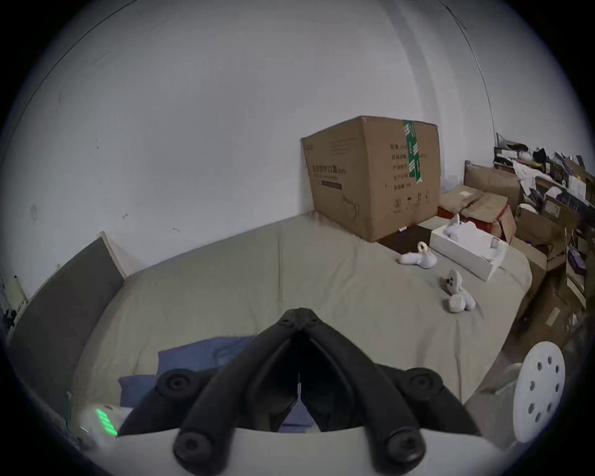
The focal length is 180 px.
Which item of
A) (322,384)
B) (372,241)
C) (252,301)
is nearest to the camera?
(322,384)

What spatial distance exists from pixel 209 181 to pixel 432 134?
1224mm

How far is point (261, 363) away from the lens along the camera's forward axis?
0.060 metres

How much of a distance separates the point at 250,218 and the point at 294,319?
1.051 metres

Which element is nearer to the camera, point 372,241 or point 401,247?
point 401,247

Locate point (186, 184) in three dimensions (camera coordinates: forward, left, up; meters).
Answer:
(0.879, 0.658, 0.317)

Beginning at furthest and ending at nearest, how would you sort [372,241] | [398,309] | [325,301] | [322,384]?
[372,241] → [325,301] → [398,309] → [322,384]

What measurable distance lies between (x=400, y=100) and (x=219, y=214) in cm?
177.6

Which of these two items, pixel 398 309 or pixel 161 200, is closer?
pixel 398 309

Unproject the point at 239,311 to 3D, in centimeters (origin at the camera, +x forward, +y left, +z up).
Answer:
(47.7, 17.1, -21.8)

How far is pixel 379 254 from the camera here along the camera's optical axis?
594 mm

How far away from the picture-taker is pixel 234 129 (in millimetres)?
856

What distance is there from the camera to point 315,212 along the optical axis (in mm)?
1146

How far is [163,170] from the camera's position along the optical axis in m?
0.794

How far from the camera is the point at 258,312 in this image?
18.25 inches

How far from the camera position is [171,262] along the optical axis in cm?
91.0

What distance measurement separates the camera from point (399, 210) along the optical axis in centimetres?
67.0

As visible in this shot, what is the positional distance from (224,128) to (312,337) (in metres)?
1.106

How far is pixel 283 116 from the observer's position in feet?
2.988

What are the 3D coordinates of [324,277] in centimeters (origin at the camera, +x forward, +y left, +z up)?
(54.8, -8.8, -12.5)

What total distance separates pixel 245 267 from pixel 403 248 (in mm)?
630

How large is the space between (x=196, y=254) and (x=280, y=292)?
67.5cm

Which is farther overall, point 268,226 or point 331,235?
point 268,226
